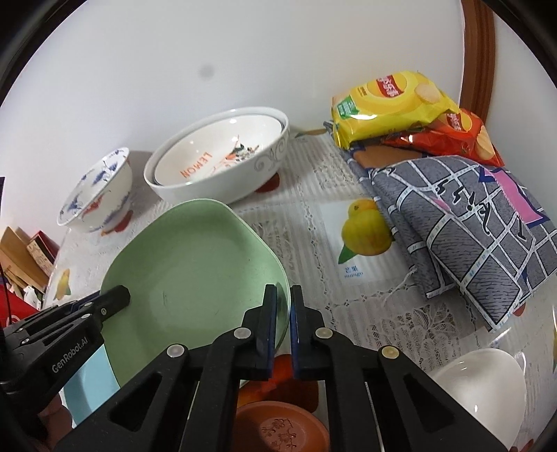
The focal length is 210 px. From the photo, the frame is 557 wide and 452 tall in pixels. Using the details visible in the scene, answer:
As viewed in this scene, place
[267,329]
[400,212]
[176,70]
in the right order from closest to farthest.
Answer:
[267,329], [400,212], [176,70]

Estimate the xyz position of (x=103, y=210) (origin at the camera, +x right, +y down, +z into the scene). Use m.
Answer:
(-0.257, -0.039, 0.226)

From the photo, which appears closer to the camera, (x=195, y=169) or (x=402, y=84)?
(x=402, y=84)

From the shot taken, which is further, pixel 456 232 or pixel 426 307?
pixel 426 307

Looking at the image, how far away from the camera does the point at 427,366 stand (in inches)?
4.57

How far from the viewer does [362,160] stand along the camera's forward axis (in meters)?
0.251

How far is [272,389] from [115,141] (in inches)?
18.04

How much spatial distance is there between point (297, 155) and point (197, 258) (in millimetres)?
212

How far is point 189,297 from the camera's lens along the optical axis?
0.483ft

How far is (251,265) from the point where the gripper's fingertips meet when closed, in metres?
0.033

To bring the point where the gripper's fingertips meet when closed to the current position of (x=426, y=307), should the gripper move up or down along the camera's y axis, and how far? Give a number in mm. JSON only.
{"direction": "down", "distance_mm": 22}

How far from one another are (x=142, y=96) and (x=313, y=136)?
30.8cm

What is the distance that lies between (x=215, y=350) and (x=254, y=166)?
0.548 feet

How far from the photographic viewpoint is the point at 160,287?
15.4 centimetres

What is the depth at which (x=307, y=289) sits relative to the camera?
6.94 inches

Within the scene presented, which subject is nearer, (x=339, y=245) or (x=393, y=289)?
(x=393, y=289)

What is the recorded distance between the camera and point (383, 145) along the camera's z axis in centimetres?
26.8

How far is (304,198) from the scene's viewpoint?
24.0 cm

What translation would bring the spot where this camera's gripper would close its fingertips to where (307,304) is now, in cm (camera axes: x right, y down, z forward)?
(1.9, 1.8, 3.9)

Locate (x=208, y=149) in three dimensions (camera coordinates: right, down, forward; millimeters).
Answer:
(-119, -139, 306)

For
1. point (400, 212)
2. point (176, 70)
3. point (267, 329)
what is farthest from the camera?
point (176, 70)

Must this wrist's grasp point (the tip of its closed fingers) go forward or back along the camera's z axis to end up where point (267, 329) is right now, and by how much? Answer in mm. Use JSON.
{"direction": "back", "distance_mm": 49}

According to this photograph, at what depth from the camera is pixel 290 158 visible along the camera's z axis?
0.297m

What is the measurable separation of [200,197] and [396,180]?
18.8 centimetres

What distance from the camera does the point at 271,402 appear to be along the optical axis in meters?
0.104

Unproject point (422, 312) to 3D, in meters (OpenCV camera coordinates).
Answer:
(0.114, 0.062, 0.142)

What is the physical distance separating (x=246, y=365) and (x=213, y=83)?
0.363 metres
